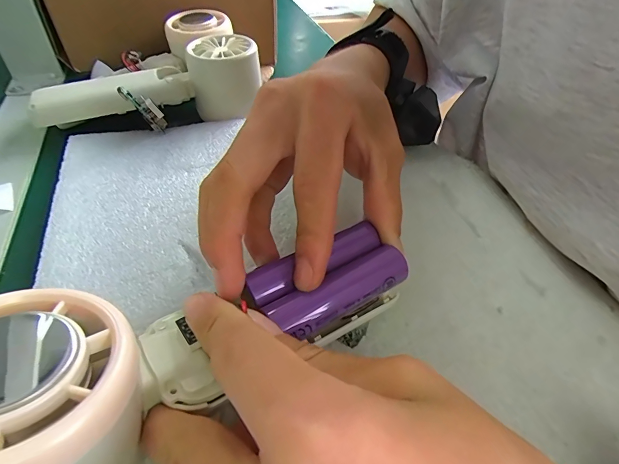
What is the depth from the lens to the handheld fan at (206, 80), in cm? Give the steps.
Edge pixels: (30, 95), (261, 76)
Actual size across the line of sight ≈ 17.3 cm
Size in the image = √((261 − 30)² + (95 − 76)²) = 232 px
Focal length ≈ 360 px
Depth = focal length × actual size ÷ size in the image = 360 × 17.3 ÷ 232 = 26.8 cm
